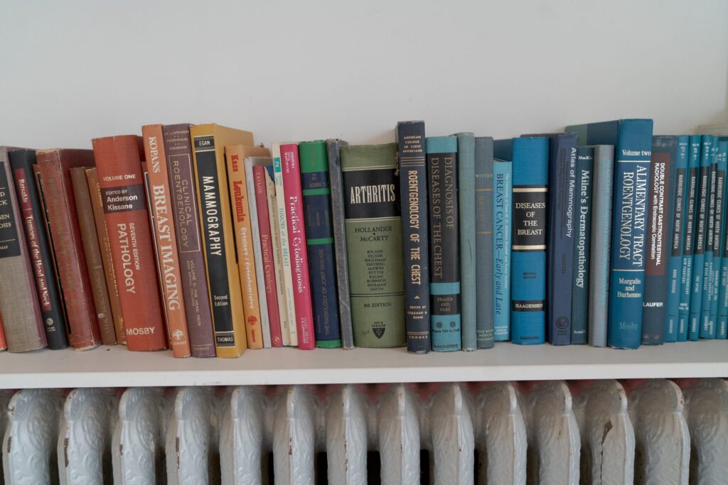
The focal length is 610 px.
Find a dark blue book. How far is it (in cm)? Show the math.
Location: (414, 233)
Opposite edges: (410, 121), (419, 353)
Size in pixels = √((419 − 410)² + (353 − 121)²) = 232 px
Actual size ≈ 28.0 cm
Depth = focal length × actual size / size in pixels = 610 × 28.0 / 232 = 73.6 cm
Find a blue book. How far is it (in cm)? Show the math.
Location: (625, 221)
Opposite edges: (623, 119), (628, 346)
Size in pixels = √((628 − 623)² + (346 − 119)²) = 227 px
Actual size ≈ 27.6 cm
Depth = focal length × actual size / size in pixels = 610 × 27.6 / 227 = 74.2 cm
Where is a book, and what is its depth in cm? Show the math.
Location: (188, 239)
Opposite edges: (175, 126), (203, 357)
Size in pixels = √((203 − 175)² + (357 − 126)²) = 233 px
Actual size ≈ 28.5 cm
Depth = focal length × actual size / size in pixels = 610 × 28.5 / 233 = 74.6 cm
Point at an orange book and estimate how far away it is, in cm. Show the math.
Location: (165, 242)
Opposite edges: (152, 124), (180, 356)
Size in pixels = √((180 − 152)² + (356 − 124)²) = 234 px
Actual size ≈ 28.6 cm
Depth = focal length × actual size / size in pixels = 610 × 28.6 / 234 = 74.6 cm
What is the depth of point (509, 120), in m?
0.888
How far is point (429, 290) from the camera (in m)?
0.754
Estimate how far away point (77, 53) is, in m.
0.905
